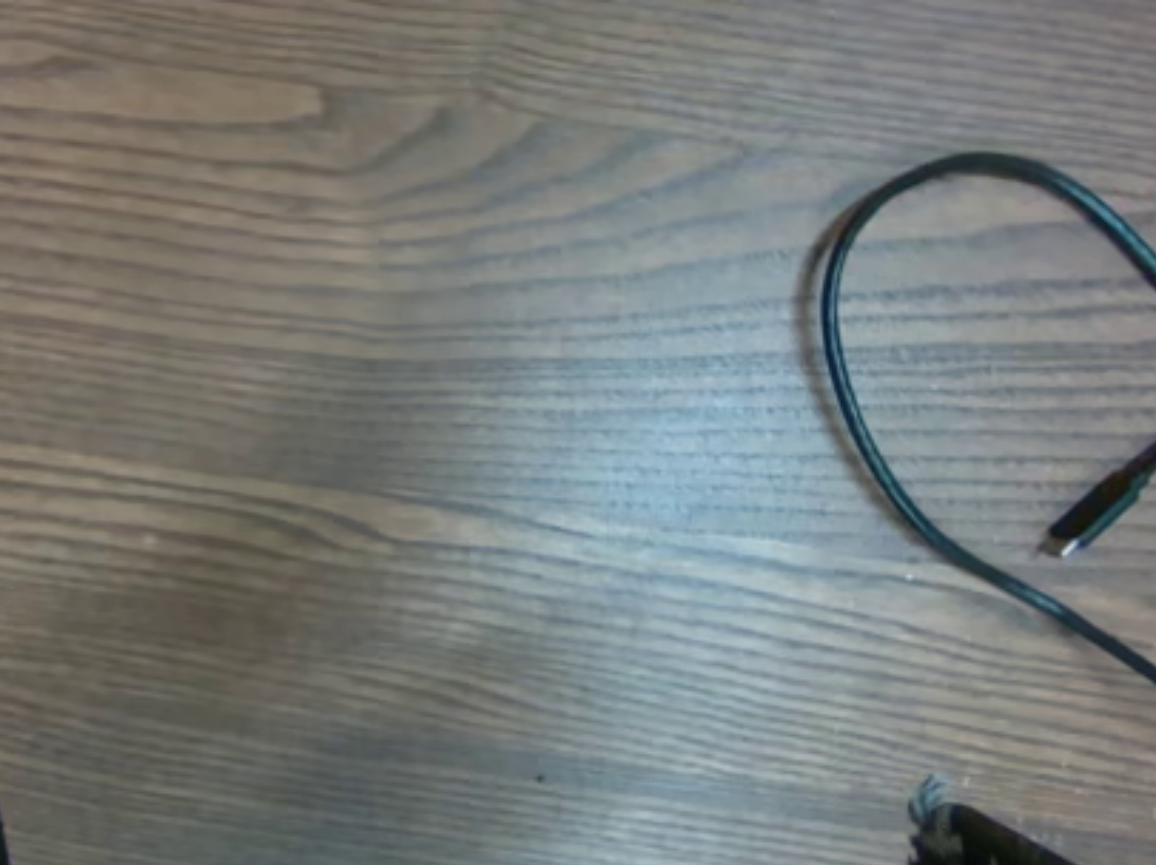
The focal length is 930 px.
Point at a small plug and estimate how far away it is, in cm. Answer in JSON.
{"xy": [1111, 496], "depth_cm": 27.9}
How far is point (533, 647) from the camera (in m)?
0.282
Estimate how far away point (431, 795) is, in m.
0.282
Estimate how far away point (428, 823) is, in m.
0.282
